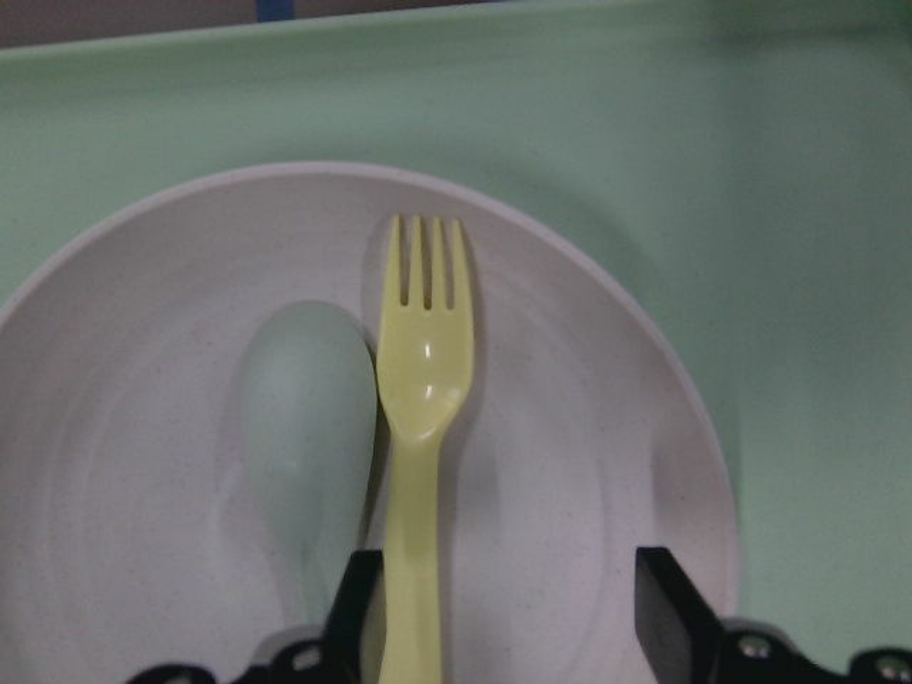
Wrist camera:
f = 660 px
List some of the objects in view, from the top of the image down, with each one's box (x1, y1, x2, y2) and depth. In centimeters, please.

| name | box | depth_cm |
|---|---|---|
| green plastic tray | [0, 0, 912, 667] | 17.7 |
| yellow plastic fork | [376, 217, 475, 684] | 17.0 |
| pale green spoon | [241, 302, 376, 624] | 17.1 |

